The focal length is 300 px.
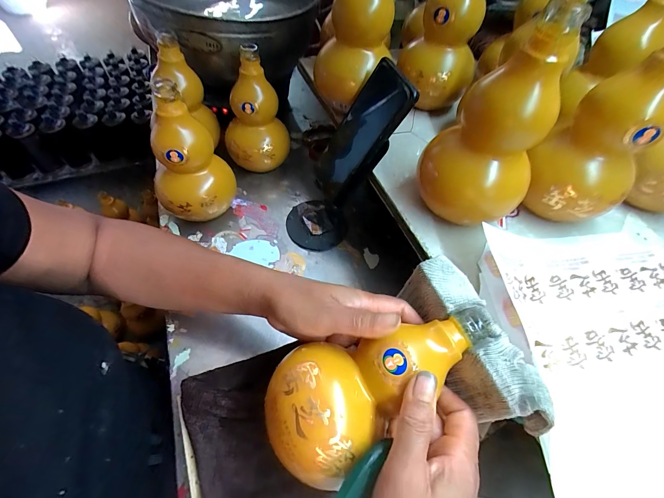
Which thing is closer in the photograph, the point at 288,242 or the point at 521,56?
the point at 521,56

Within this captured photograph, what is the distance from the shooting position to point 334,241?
1.458ft

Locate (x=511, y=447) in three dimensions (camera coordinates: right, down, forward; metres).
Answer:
(0.195, 0.216, 0.332)

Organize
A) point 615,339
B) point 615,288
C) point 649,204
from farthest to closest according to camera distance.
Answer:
point 649,204 → point 615,288 → point 615,339

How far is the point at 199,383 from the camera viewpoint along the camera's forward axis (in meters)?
0.28

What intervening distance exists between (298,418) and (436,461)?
0.09m

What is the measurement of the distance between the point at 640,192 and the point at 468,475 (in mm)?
352

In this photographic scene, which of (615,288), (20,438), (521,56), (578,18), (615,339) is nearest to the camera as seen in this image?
(20,438)

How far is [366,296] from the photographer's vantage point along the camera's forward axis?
10.12 inches

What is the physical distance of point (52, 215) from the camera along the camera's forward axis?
0.26 m

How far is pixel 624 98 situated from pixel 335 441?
347 mm

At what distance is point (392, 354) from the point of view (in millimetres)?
214

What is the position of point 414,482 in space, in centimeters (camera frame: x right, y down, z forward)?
(4.6, 13.2, 17.2)

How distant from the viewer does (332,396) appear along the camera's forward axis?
20.6 centimetres

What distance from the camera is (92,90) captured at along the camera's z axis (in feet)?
3.61

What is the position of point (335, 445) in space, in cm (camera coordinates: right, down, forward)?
(0.2, 12.6, 19.6)

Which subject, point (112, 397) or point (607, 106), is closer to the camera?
point (112, 397)

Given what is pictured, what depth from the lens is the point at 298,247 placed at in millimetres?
436

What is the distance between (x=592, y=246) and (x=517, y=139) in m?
0.17

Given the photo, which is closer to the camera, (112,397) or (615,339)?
(112,397)

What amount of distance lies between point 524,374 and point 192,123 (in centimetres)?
40.2

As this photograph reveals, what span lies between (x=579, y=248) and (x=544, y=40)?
0.21 m

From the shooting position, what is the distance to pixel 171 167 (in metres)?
0.36
